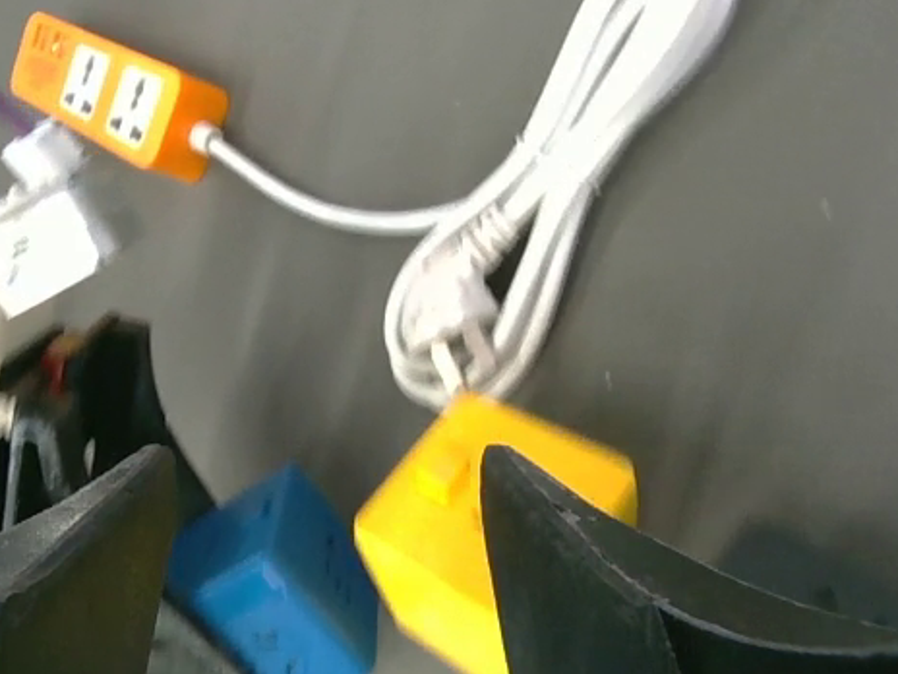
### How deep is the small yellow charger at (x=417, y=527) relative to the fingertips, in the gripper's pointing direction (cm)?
about 1.8 cm

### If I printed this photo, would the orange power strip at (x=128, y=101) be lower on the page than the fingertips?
no

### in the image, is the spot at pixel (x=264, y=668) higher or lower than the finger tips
lower

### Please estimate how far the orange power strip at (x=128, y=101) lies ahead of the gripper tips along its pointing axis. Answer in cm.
about 25.6 cm

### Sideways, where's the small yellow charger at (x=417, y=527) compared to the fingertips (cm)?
right by 2.3 cm

